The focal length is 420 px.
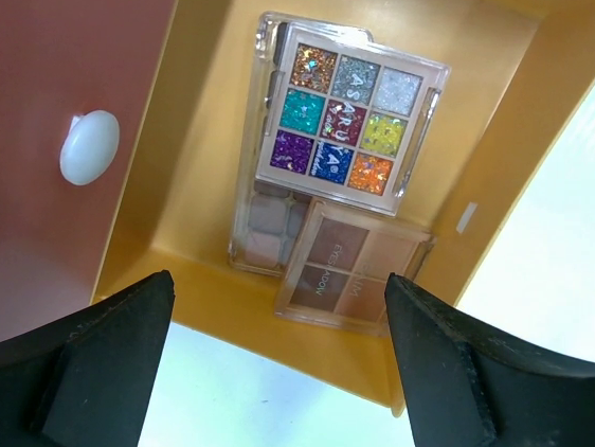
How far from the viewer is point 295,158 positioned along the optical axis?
0.201m

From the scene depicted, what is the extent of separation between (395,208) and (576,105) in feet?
0.297

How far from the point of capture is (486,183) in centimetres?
18.1

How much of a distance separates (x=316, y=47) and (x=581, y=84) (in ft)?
0.338

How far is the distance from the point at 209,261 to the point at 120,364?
0.469 feet

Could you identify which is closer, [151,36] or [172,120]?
[151,36]

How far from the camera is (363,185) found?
0.204m

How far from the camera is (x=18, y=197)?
103 mm

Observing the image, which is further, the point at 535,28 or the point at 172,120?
the point at 172,120

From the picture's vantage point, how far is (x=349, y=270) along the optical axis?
226mm

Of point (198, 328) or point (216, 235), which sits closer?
point (198, 328)

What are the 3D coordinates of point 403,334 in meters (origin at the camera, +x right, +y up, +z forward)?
(0.032, -0.034, 0.125)

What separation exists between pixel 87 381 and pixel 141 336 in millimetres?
31

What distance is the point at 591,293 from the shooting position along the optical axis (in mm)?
221

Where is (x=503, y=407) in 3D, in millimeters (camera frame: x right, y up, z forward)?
(33, -29, 65)

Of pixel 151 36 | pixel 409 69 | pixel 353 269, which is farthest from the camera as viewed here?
pixel 353 269

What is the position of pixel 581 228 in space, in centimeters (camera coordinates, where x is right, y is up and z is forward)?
(14.6, -0.2, 21.1)

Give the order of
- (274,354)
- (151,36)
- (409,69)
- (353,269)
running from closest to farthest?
1. (151,36)
2. (409,69)
3. (274,354)
4. (353,269)

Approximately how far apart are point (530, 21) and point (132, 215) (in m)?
0.226

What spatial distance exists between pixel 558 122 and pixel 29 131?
16.0cm

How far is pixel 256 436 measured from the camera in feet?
0.962

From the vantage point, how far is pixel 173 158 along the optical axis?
23.0cm

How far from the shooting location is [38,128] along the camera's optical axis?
98 mm
